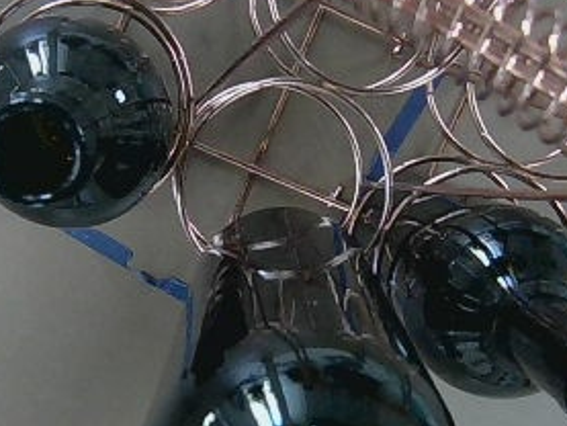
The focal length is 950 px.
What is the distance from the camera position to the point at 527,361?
0.291m

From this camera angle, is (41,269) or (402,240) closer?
(402,240)

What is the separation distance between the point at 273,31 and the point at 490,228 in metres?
0.182

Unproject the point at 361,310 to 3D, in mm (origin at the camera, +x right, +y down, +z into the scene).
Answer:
(19, 24, 235)

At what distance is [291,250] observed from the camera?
286 mm

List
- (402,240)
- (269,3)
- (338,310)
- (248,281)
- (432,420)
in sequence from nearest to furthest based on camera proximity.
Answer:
(432,420) → (338,310) → (248,281) → (402,240) → (269,3)

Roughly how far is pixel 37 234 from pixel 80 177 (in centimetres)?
26.1

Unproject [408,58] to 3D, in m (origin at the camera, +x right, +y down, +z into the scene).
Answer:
(0.063, -0.078, 0.491)

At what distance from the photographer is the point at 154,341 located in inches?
19.43

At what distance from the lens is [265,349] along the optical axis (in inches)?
7.91

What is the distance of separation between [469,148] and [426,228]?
0.143 meters

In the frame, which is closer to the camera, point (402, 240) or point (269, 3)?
point (402, 240)

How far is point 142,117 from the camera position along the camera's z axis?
0.314 m

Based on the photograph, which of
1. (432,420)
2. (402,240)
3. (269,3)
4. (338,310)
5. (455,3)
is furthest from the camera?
(269,3)

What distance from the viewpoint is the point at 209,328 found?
0.761ft

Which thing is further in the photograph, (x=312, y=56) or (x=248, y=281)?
(x=312, y=56)

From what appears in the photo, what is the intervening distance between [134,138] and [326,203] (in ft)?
0.642

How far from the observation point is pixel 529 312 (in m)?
0.303

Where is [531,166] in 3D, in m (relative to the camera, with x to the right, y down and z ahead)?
(0.130, -0.024, 0.505)

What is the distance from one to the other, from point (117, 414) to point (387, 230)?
7.71 inches

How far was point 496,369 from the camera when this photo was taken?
1.078 feet

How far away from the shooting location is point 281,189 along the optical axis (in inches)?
19.27

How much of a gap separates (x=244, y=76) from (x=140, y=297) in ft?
0.411
